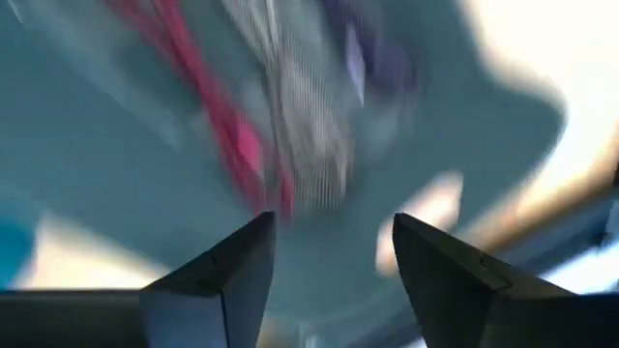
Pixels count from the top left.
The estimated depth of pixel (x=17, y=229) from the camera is 5.8 in.
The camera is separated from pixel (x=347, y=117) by 6.6 in.
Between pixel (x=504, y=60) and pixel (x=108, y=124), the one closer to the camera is pixel (x=108, y=124).
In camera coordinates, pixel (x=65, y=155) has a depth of 5.8 in.
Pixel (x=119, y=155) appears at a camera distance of 6.1 in.
